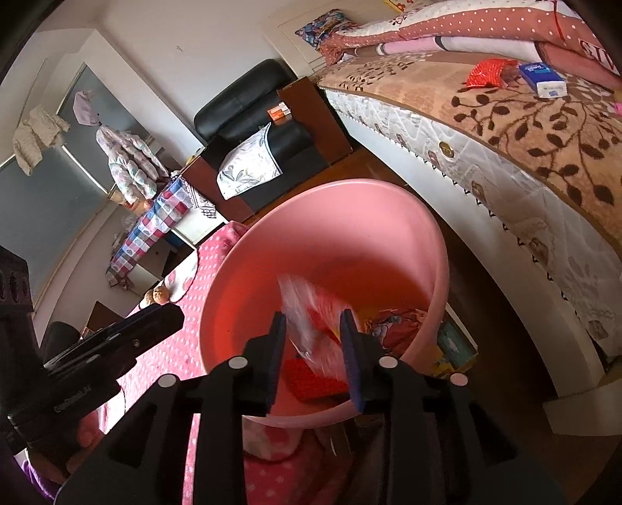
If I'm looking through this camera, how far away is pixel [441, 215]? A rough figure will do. approximately 0.6 metres
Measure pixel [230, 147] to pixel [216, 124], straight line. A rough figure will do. approximately 0.2 metres
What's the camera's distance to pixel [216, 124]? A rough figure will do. approximately 1.5 metres
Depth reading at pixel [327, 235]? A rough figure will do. approximately 0.3 metres
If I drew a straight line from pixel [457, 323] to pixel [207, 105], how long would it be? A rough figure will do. approximately 2.0 metres
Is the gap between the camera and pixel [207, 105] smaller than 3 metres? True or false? true
